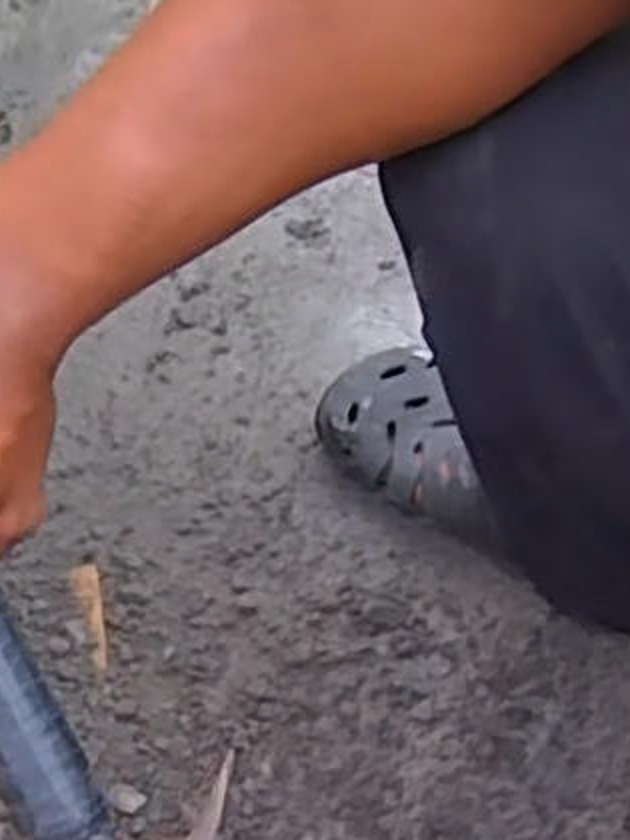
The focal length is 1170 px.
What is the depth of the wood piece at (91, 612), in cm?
83.7
